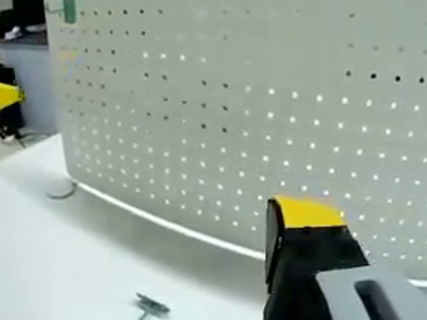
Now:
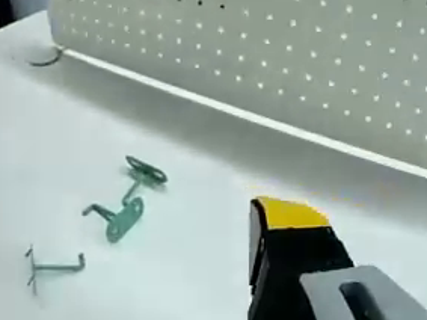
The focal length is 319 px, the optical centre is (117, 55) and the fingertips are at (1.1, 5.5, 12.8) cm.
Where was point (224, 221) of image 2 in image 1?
out of view
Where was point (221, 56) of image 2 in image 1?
[221, 191]
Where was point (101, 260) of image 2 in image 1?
out of view
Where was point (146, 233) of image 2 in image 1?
out of view
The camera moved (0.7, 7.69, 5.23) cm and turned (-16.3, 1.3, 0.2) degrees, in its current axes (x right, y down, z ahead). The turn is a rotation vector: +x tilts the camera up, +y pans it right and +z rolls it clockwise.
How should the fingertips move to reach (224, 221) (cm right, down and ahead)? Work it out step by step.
In image 1: out of view, so can't triangulate
Depth: about 23.0 cm
Right of the camera: about 8.9 cm
Down from the camera: about 13.9 cm
Offset = (right, down, depth) - fingertips = (8.9, 13.9, 23.0) - (1.1, 5.5, 12.8) = (7.8, 8.4, 10.2) cm
Between the fingers? no
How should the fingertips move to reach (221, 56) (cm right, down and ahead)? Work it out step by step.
In image 1: (221, 191)
Lens distortion: too large to triangulate
Depth: about 33.6 cm
Right of the camera: about 11.3 cm
Down from the camera: about 0.2 cm
Offset = (right, down, depth) - fingertips = (11.3, 0.2, 33.6) - (1.1, 5.5, 12.8) = (10.2, -5.3, 20.8) cm
Between the fingers? no
